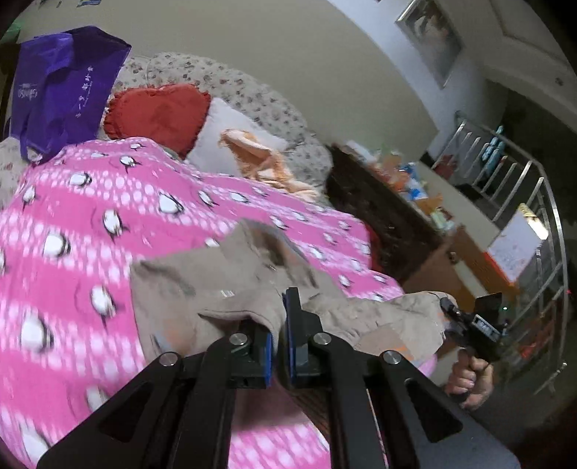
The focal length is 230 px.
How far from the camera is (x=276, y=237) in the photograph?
1.360ft

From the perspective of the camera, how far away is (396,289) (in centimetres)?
69.7

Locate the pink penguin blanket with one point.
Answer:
(50, 201)

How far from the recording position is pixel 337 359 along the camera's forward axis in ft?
0.209

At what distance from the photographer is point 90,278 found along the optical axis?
0.680 ft

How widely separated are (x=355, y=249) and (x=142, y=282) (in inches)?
26.59

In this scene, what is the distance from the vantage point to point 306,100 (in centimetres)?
115.1

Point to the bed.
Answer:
(69, 215)

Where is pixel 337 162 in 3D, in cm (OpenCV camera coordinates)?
(32.3, -47.2, 141.2)

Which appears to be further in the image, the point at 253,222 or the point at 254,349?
the point at 253,222

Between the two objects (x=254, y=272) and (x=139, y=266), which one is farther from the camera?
(x=254, y=272)

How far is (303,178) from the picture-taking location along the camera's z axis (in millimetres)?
1180

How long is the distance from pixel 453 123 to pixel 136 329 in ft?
9.021

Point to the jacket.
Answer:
(217, 289)

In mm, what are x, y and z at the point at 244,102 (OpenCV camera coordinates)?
(-189, -579, 865)

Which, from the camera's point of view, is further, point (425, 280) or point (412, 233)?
point (412, 233)

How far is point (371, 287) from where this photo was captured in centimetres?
65.1

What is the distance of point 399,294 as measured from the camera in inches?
26.67

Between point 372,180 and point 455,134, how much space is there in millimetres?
1588

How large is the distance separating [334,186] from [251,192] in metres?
0.899
